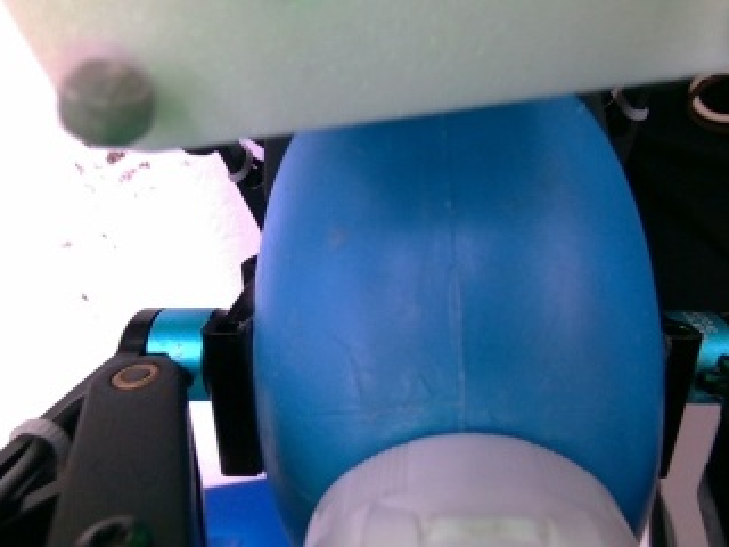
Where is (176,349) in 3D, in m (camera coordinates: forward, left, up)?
(0.085, 0.032, -0.013)

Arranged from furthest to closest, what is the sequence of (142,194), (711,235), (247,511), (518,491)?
(711,235), (247,511), (142,194), (518,491)

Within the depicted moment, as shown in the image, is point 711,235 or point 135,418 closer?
point 135,418

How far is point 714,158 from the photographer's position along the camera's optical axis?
0.312m

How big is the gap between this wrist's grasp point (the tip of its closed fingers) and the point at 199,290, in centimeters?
20.0

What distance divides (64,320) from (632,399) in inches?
12.34

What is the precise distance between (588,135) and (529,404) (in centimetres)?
4.2

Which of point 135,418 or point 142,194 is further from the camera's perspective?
point 142,194

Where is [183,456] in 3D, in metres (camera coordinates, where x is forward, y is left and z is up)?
(0.059, 0.021, -0.022)

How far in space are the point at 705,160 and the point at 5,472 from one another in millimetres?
383

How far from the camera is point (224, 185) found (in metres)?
0.260

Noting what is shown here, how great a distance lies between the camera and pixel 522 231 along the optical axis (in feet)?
0.217

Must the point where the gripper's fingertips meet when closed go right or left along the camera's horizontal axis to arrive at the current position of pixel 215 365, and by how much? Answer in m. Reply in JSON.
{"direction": "left", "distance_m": 0.039}

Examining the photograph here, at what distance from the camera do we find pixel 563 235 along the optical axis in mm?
66

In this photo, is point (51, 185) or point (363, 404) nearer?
point (363, 404)

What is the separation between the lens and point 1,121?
0.260 metres

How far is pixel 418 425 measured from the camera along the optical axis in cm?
6.2

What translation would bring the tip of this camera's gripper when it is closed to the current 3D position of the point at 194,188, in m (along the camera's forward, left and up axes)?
(0.149, 0.103, 0.052)

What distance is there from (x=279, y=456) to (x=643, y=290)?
5.8cm

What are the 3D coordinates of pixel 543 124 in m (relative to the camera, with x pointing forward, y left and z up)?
(0.071, -0.026, 0.022)

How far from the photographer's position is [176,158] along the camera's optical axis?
0.845 ft

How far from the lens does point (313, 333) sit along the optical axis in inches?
2.67

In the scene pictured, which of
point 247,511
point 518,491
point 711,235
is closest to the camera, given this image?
point 518,491

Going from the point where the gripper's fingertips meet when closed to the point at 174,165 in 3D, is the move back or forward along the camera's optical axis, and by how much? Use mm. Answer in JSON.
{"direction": "forward", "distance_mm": 146}

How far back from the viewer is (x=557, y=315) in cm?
6.4

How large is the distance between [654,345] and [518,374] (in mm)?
24

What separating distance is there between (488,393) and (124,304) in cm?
27.4
